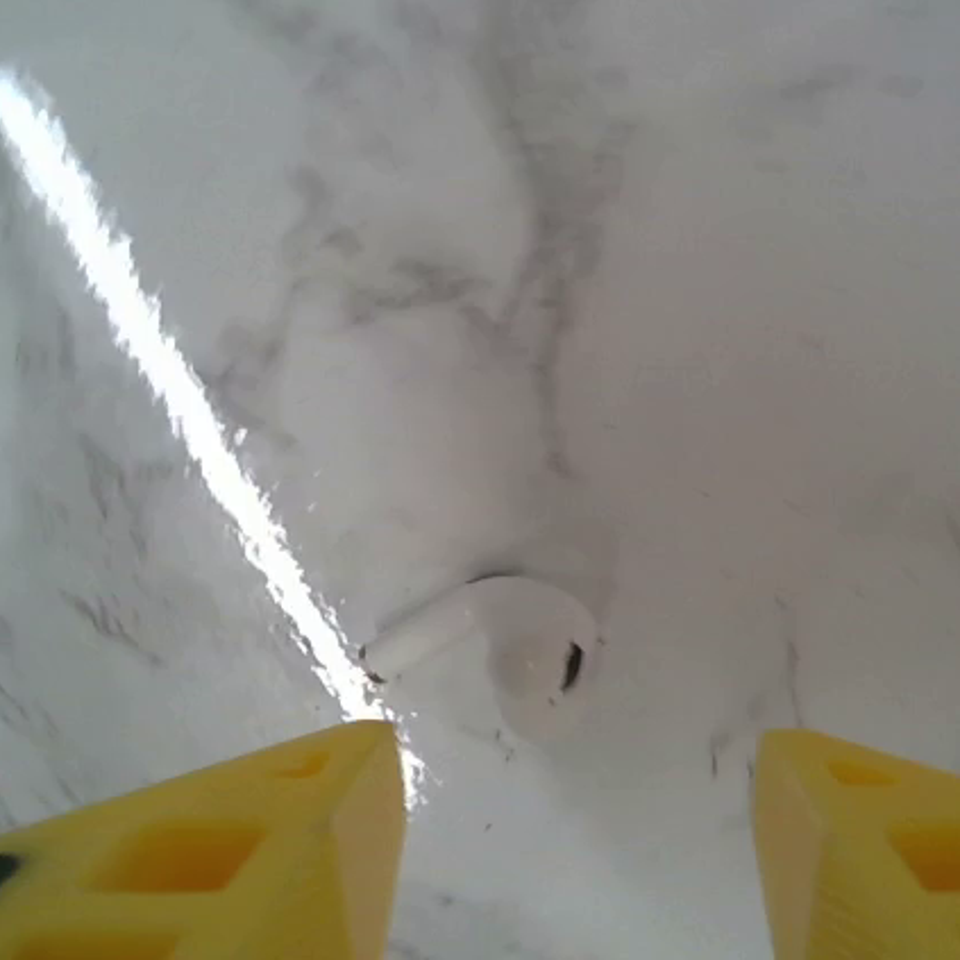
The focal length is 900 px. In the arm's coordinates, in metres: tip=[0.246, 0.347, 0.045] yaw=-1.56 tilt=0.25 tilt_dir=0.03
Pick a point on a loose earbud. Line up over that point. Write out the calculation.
Loose earbud: at (507, 650)
Spot straight below the gripper: (580, 621)
Gap right in the picture ≈ -0.011 m
Gap up in the picture ≈ -0.005 m
Picture right, in the arm's axes = (cos(yaw), sin(yaw)) = (cos(-1.56), sin(-1.56)) = (0.011, -1.000)
Picture up, in the arm's axes = (-sin(yaw), cos(yaw)) = (1.000, 0.011)
Move = gap right × picture right + gap up × picture up = -0.011 × (0.011, -1.000) + (-0.005) × (1.000, 0.011) = (-0.005, 0.011) m
New position = tip + move = (0.246, 0.347) + (-0.005, 0.011) = (0.241, 0.358) m
Distance to move = √((-0.005)² + 0.011²) = 0.012 m
Lined up before moving (within 0.02 m)? 0.012 < 0.02, so yes
